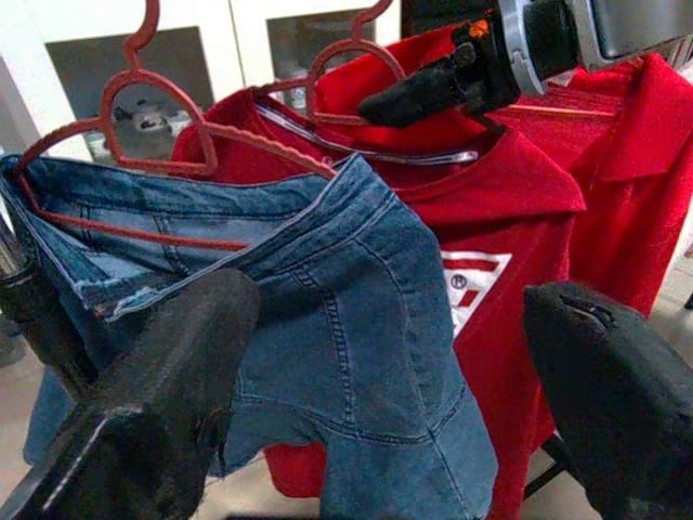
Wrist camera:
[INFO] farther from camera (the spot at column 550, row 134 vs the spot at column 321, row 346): the spot at column 550, row 134
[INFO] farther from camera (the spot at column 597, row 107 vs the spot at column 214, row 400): the spot at column 597, row 107
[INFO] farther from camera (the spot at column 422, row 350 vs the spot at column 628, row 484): the spot at column 422, row 350
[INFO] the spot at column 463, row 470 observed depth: 37.8 cm
